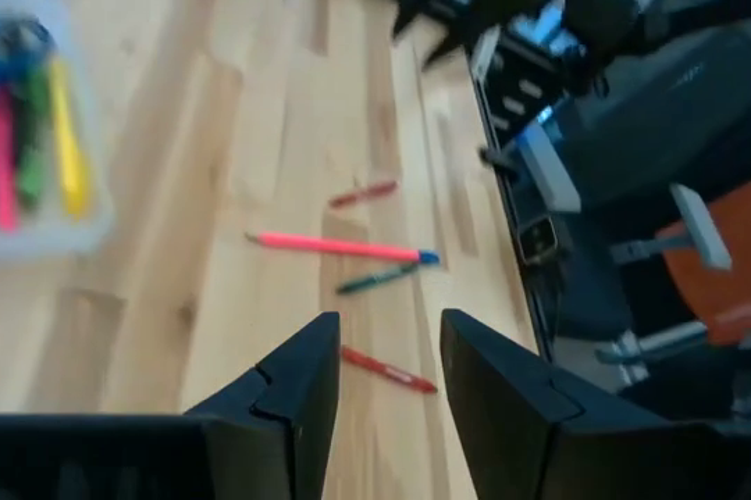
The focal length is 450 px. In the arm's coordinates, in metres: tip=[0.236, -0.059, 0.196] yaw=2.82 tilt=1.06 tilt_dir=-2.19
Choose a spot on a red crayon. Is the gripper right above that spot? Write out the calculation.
Red crayon: pixel (353, 356)
Going straight down, the gripper lands at: (204, 479)
Gap right in the picture ≈ 0.093 m
Gap up in the picture ≈ 0.092 m
Picture right, in the arm's axes = (cos(yaw), sin(yaw)) = (cos(2.82), sin(2.82)) = (-0.949, 0.316)
Picture up, in the arm's axes = (-sin(yaw), cos(yaw)) = (-0.316, -0.949)
Move = gap right · picture right + gap up · picture up = 0.093 · (-0.949, 0.316) + 0.092 · (-0.316, -0.949) = (-0.117, -0.058) m
Target = tip + move = (0.236, -0.059) + (-0.117, -0.058) = (0.119, -0.117) m
Length of the move = √((-0.117)² + (-0.058)²) = 0.131 m
Lined up (within 0.02 m)? 0.131 ≥ 0.02, so no
